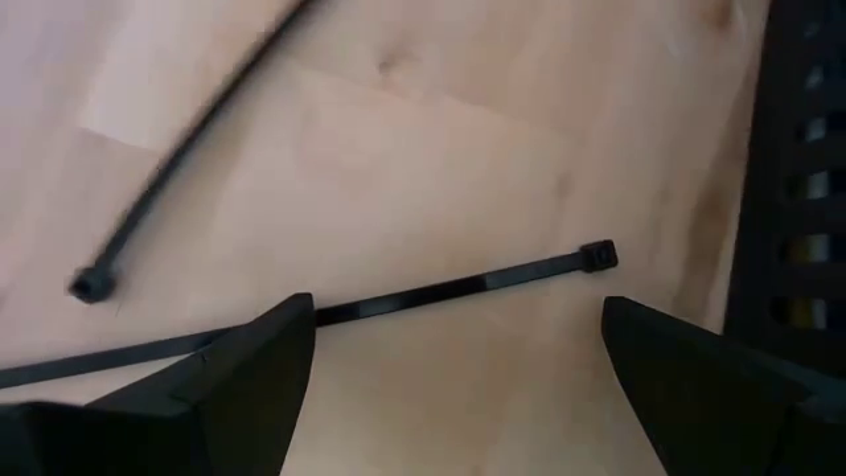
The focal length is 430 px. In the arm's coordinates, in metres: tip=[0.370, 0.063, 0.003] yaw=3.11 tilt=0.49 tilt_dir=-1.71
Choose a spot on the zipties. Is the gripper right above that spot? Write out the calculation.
Zipties: at (463, 284)
Spot straight below the gripper: (465, 316)
Offset right in the picture ≈ 0.000 m
Offset up in the picture ≈ 0.008 m
Picture right, in the arm's axes = (cos(yaw), sin(yaw)) = (cos(3.11), sin(3.11)) = (-1.000, 0.032)
Picture up, in the arm's axes = (-sin(yaw), cos(yaw)) = (-0.032, -1.000)
Move = offset right × picture right + offset up × picture up = 0.000 × (-1.000, 0.032) + 0.008 × (-0.032, -1.000) = (0.000, -0.008) m
Goal = tip + move = (0.370, 0.063) + (0.000, -0.008) = (0.370, 0.055) m
Distance to move = √(0.000² + (-0.008)²) = 0.008 m
Lined up (within 0.02 m)? 0.008 < 0.02, so yes
